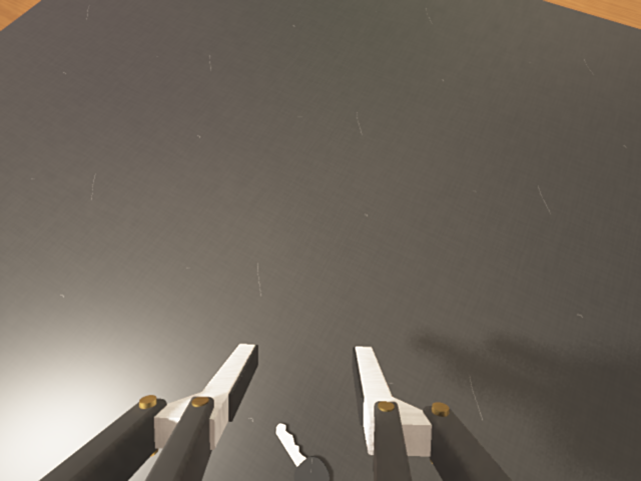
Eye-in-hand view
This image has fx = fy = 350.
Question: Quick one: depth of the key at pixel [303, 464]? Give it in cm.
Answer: 22.2 centimetres

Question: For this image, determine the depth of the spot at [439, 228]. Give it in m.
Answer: 0.290 metres

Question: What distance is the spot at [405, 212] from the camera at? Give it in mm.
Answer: 296 millimetres

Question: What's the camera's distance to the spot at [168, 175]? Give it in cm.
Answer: 31.5 centimetres

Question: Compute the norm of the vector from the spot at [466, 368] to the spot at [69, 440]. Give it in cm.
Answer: 27.4 centimetres

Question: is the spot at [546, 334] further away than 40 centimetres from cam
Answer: no

